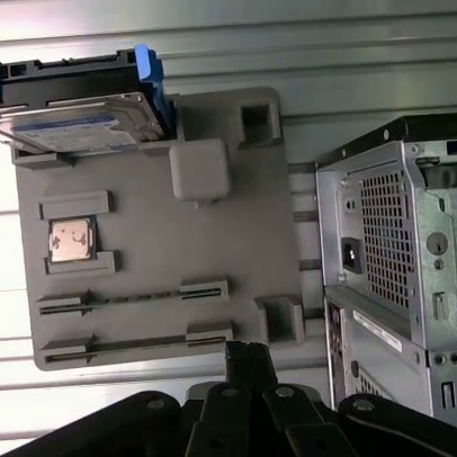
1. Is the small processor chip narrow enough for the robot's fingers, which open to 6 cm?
Yes.
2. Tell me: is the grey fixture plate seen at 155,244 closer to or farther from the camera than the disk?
farther
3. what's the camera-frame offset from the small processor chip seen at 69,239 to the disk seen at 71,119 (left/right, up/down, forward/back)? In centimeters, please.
3.6 to the right; 7.5 up; 10.7 back
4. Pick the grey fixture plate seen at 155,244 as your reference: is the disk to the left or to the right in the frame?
left
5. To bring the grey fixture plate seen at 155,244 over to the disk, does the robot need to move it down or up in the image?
up
